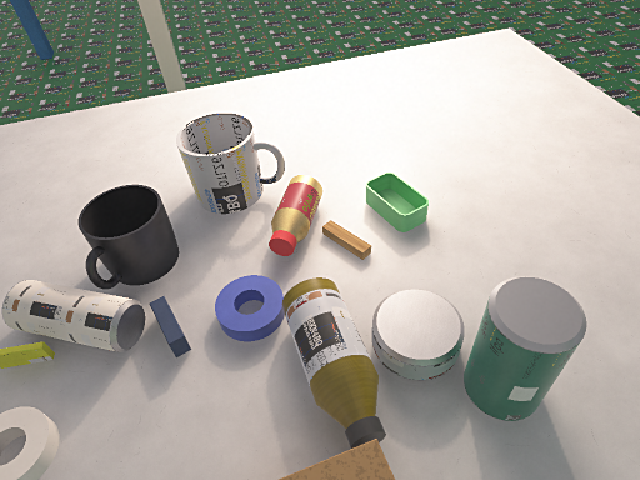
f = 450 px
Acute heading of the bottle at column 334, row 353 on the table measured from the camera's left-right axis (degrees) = 71 deg
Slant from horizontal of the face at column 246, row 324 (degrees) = 2 deg
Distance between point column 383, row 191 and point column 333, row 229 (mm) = 103 millimeters
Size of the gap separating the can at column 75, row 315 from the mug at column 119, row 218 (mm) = 7 millimeters
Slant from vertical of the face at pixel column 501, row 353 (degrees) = 0 deg
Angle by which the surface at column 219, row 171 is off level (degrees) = 89 deg
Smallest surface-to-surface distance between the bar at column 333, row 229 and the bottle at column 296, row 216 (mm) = 13 millimeters
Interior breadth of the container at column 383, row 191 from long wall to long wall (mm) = 40 millimeters
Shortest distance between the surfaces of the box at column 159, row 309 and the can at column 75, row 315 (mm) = 7 millimeters
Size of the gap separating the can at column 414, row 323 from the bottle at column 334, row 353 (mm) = 13 millimeters
